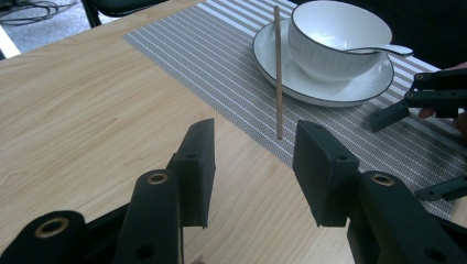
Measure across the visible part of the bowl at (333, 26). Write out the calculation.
Real size: about 10.9 cm
Edges: (289, 41), (389, 41)
Apparent size = 389 - 289 = 100 px
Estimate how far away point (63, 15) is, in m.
1.467
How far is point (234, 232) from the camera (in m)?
0.197
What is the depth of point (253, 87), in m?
0.305
